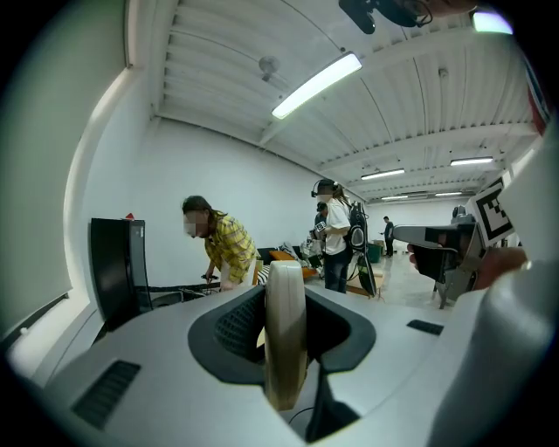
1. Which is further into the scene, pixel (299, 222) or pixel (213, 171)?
pixel (299, 222)
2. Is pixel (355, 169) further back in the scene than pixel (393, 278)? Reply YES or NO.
YES
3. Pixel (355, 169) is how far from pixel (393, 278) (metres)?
3.30
